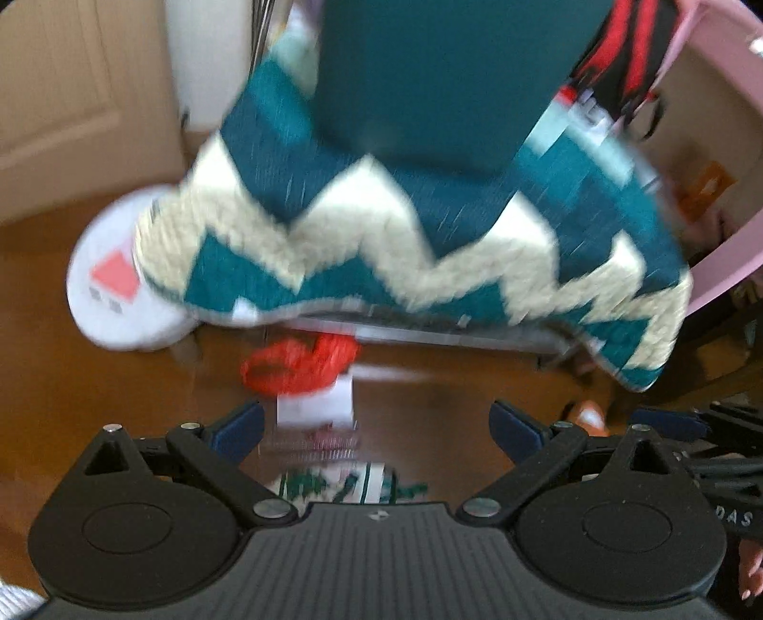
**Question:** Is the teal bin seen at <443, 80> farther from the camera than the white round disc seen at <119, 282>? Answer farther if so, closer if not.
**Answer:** closer

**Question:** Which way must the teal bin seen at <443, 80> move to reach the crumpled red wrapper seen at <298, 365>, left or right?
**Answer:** left

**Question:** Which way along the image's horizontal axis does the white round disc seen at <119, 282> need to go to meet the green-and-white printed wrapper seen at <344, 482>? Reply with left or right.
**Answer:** right

